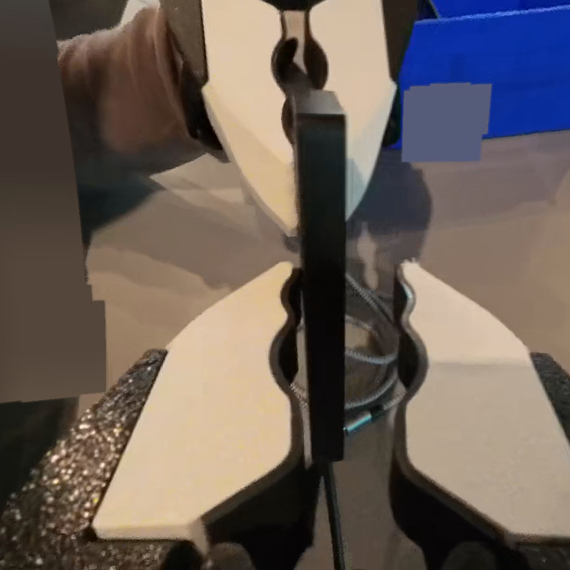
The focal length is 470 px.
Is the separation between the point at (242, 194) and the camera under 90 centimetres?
Yes.
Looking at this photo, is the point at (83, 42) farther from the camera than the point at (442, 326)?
Yes.
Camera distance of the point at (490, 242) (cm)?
30.3 centimetres.
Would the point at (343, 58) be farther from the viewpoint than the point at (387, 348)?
No.
